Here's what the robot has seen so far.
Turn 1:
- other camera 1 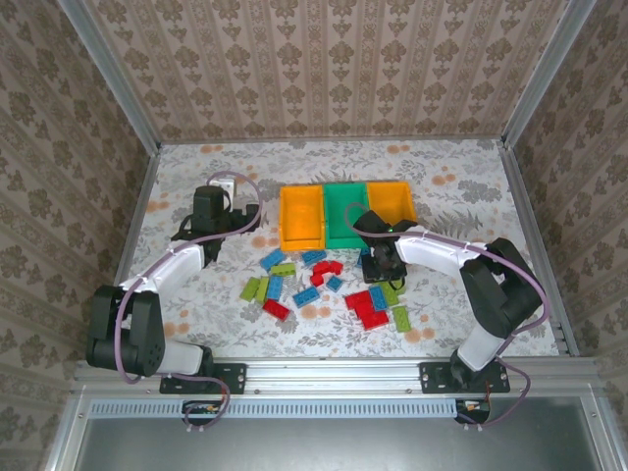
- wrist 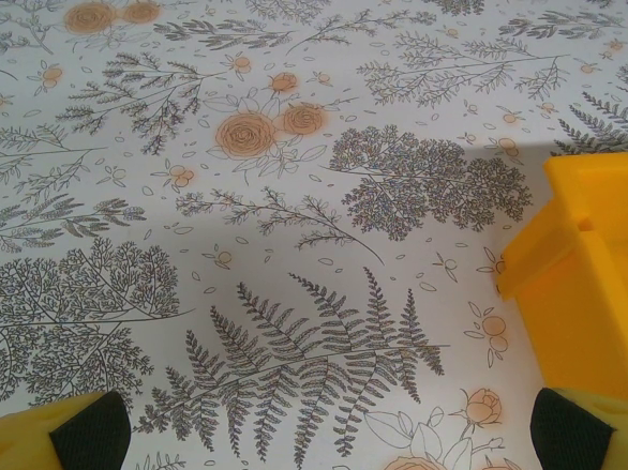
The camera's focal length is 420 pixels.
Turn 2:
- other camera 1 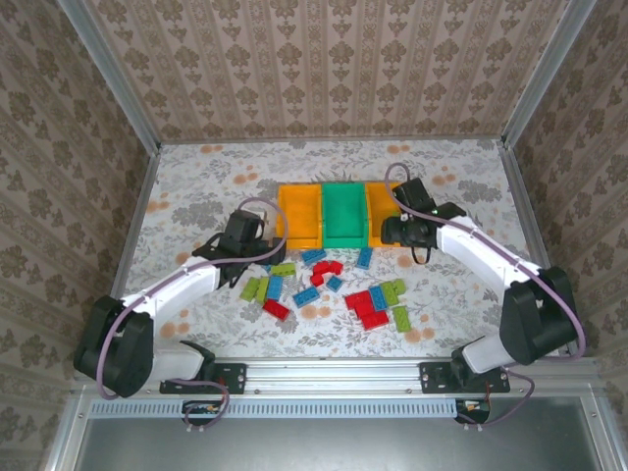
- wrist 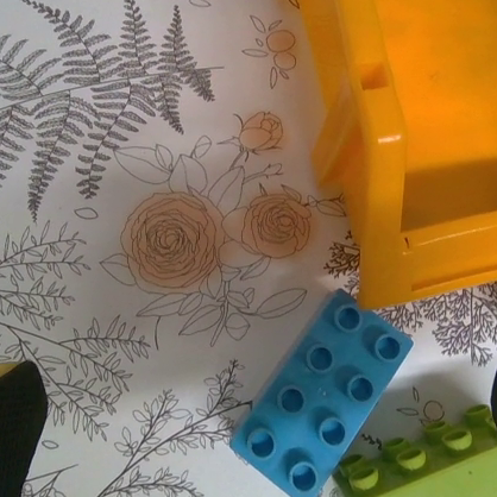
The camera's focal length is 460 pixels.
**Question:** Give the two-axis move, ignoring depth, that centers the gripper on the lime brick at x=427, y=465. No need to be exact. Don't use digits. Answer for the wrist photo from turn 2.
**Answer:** five centimetres right, six centimetres down

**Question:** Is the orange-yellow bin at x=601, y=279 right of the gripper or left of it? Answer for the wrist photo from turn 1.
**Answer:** right

